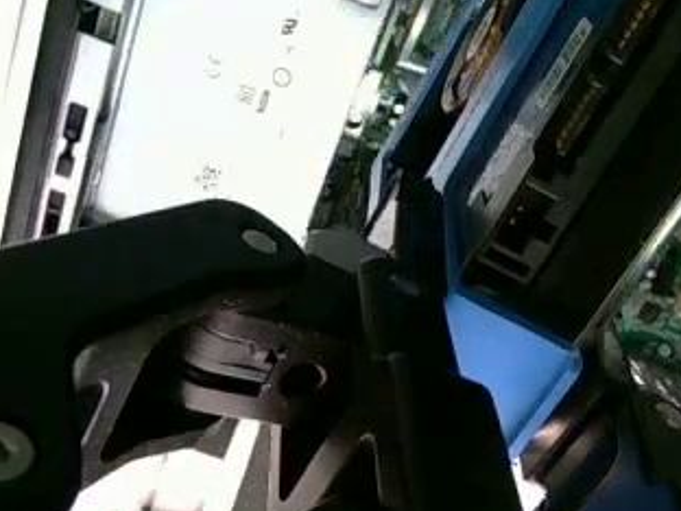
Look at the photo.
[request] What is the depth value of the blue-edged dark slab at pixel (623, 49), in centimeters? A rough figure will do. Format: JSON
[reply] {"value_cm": 12}
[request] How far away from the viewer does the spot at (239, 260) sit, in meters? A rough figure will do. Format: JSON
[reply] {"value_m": 0.10}
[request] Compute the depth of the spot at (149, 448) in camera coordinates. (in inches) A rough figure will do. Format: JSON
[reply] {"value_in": 4}
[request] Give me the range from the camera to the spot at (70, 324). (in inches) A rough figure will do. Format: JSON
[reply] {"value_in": 3}
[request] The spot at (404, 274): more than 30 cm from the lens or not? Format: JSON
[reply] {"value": false}
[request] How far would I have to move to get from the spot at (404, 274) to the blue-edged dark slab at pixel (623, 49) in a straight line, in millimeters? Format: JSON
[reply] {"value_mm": 44}
